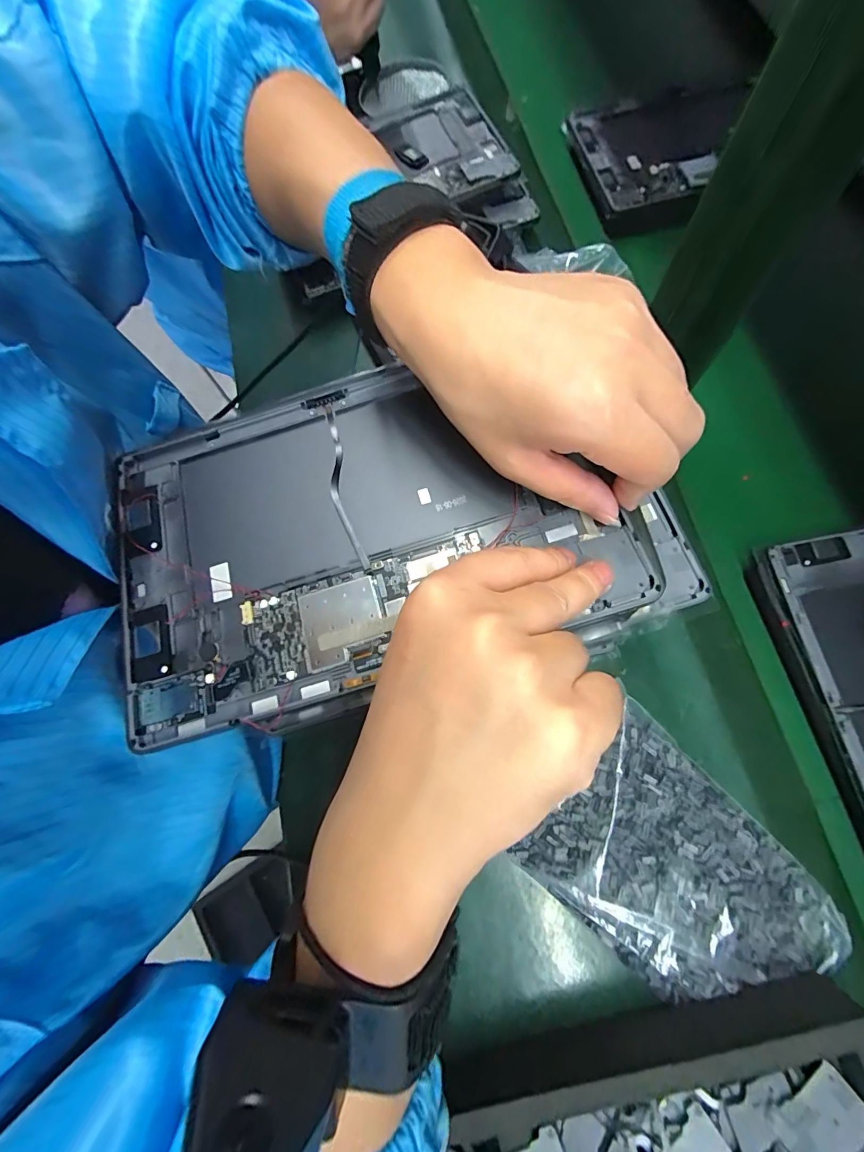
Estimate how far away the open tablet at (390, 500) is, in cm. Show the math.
Endpoints: (123, 686), (682, 529)
Actual size: about 29.8 cm
Size in the image = sqrt((682 - 123)^2 + (686 - 529)^2) = 581 px
Focal length: about 430 px
Distance from the camera = focal length * actual size / size in the image = 430 * 29.8 / 581 = 22.1 cm
